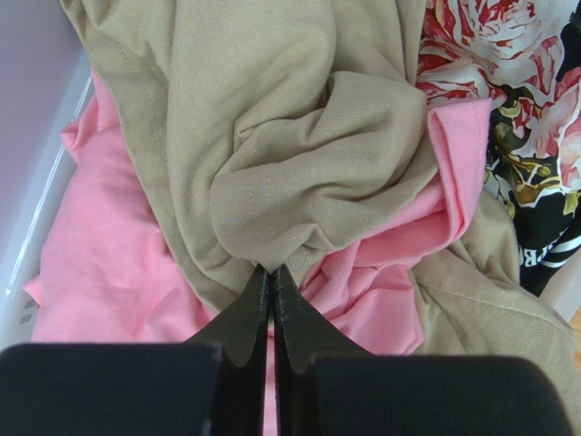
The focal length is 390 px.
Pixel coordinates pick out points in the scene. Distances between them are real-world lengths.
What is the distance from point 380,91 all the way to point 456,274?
0.286 feet

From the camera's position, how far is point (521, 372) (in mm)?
33

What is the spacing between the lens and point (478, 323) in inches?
6.92

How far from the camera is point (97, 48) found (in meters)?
0.159

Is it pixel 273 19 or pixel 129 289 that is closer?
pixel 273 19

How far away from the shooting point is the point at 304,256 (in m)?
0.154

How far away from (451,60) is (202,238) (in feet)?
0.472

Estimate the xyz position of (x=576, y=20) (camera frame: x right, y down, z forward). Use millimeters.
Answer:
(100, -69, 142)

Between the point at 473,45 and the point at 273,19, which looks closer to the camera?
the point at 273,19

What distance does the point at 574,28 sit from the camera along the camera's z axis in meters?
0.143

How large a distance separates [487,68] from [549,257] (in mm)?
90

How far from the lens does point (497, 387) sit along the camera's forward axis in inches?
1.24

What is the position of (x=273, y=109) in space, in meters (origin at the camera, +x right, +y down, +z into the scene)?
(-0.007, -0.045, 0.163)

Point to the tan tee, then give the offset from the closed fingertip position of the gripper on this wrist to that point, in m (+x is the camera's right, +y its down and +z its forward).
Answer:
[291,164], offset (0.007, -0.041, -0.001)

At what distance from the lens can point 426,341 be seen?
18.1 cm

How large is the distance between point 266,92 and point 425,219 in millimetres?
85

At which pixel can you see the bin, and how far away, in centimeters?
(32, 255), 19.7 centimeters

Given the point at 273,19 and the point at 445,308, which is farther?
the point at 445,308

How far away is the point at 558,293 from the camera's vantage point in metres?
0.190
